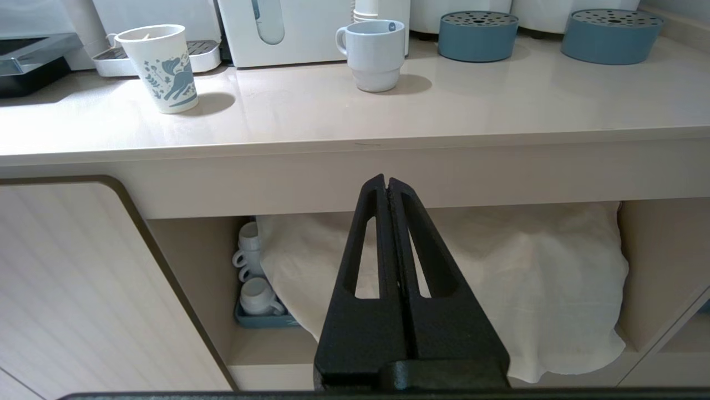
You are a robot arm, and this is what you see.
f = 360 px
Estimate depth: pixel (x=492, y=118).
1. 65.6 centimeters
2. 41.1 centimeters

2

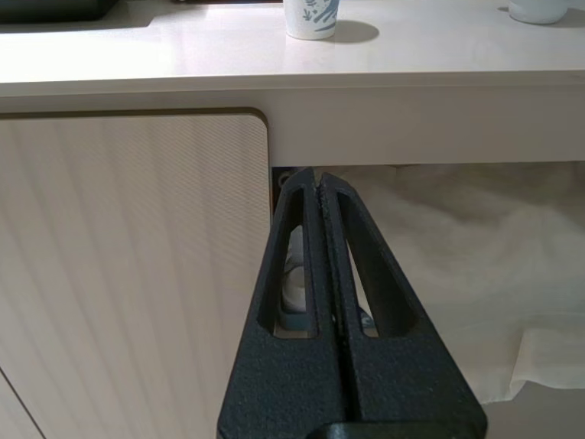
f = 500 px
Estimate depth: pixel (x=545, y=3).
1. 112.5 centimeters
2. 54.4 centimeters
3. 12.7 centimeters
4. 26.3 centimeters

2

